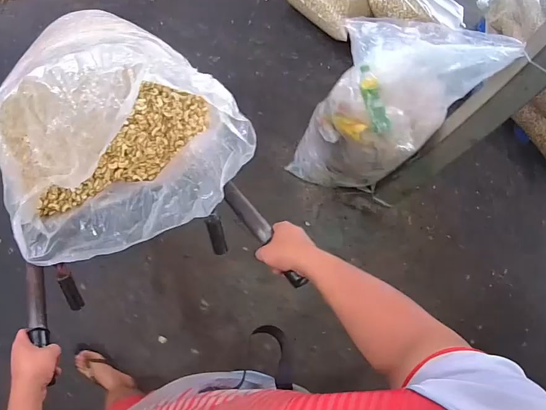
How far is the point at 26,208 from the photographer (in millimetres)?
652

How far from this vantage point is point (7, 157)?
1.902ft

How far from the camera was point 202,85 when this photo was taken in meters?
0.527

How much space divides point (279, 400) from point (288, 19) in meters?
2.311

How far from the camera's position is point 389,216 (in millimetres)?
1844

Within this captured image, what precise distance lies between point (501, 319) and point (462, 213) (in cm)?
63.9

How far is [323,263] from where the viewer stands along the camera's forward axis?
0.550m

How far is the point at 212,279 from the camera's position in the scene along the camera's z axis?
5.054 feet

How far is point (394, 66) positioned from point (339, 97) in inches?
8.74

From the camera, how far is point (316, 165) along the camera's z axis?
174.8 centimetres

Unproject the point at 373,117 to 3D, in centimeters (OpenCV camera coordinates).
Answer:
(32.5, -27.3, 115.3)

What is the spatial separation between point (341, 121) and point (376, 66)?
23.7 centimetres

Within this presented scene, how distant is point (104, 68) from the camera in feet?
1.658

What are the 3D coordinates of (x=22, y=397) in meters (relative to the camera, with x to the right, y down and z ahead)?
(-0.324, 0.261, 0.379)

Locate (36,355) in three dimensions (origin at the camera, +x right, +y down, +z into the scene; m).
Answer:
(-0.341, 0.224, 0.450)

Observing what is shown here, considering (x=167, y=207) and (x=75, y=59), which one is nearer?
(x=75, y=59)

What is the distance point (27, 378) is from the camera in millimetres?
400

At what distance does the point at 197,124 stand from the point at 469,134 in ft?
3.369

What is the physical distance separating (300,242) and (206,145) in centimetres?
26.3
